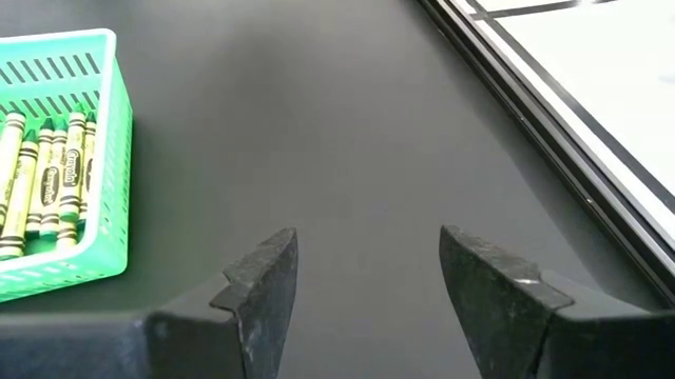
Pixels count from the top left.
Quick one: depth of pixel (267, 185)? (Unit: m) Roughly is fine.

roughly 0.22 m

Pixel (449, 18) — depth? (Unit: m) Roughly is fine.

roughly 0.32 m

Give me the range from the camera to pixel (518, 352). (Unit: m) Roughly is fine.

roughly 0.07 m

Pixel (113, 287) and pixel (518, 352): distance? (Unit: m) Roughly is fine.

roughly 0.20 m

